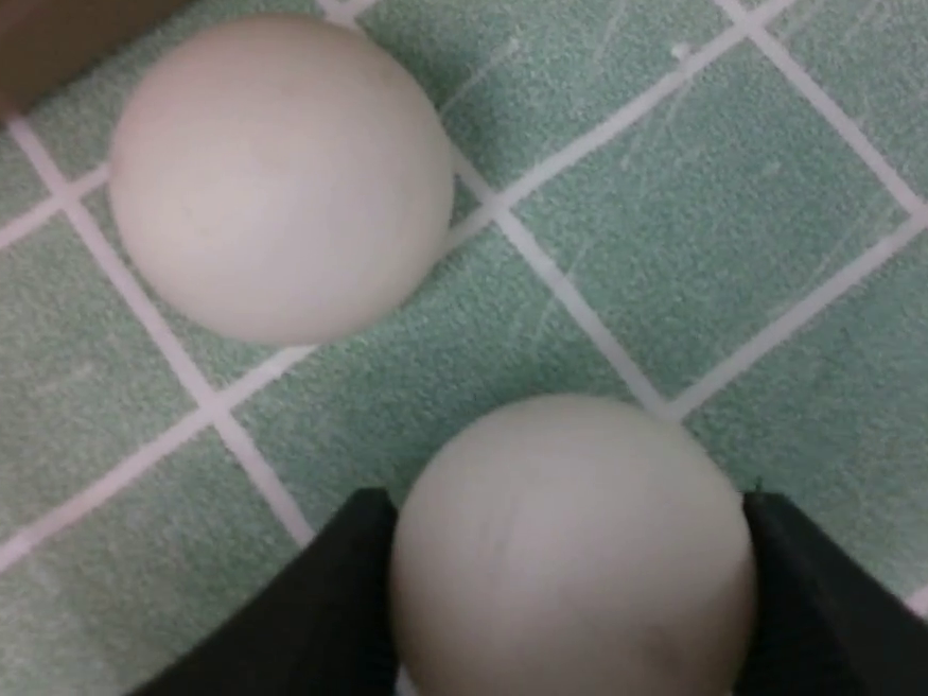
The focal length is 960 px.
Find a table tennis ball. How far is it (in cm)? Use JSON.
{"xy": [282, 177], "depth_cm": 10.5}
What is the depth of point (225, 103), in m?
0.106
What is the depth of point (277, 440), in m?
0.132
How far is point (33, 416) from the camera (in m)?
0.132
